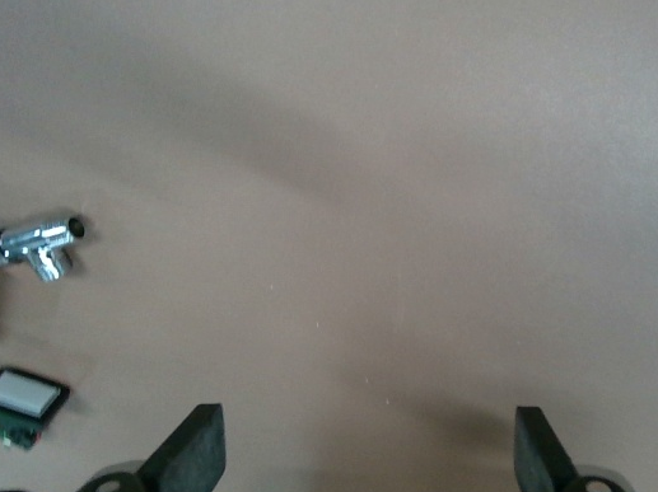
What forward distance along the tool axis separates the fingertips from the small metal fitting at pixel [40, 243], in cm? Use a full sentence. -> Looking down the gripper's axis, the fingertips are behind the small metal fitting at pixel [40, 243] by 14.6 cm.
Need to align with the small metal fitting at pixel [40, 243]: what's my horizontal and vertical correction, in cm? Use a full sentence. -> Aiming the tool tip at the small metal fitting at pixel [40, 243] without moving forward requires 21.5 cm left and 5.2 cm up.
